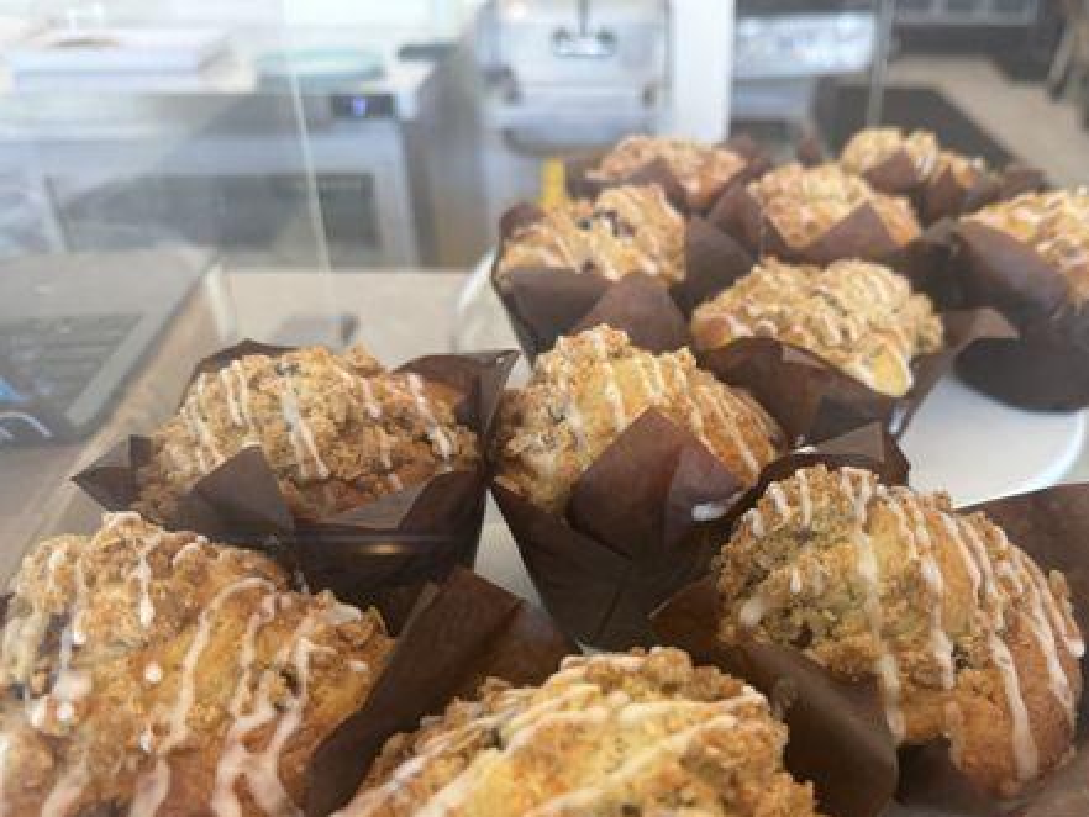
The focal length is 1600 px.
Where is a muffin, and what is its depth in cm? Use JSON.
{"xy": [912, 615], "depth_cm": 33.3}
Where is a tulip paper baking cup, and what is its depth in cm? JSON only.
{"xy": [927, 776], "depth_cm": 31.9}
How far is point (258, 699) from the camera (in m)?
0.316
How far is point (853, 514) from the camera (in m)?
0.341
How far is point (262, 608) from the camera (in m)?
0.328
